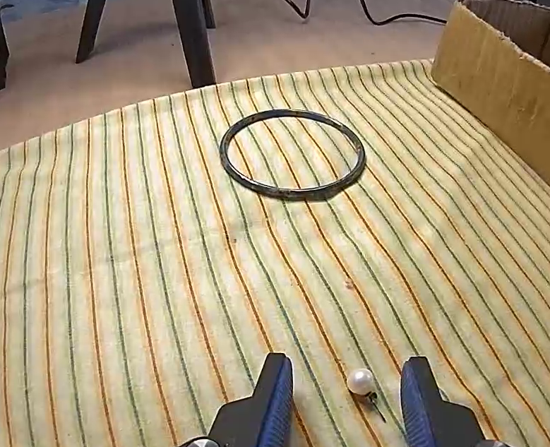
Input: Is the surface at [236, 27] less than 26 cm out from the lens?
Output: No.
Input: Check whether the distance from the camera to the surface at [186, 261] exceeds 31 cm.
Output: No.
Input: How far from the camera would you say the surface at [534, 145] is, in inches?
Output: About 8.1 in.
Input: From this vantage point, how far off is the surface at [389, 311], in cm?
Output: About 14.8 cm.
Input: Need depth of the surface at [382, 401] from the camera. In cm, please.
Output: About 12.4 cm.
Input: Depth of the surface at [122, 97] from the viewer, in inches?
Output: About 10.0 in.
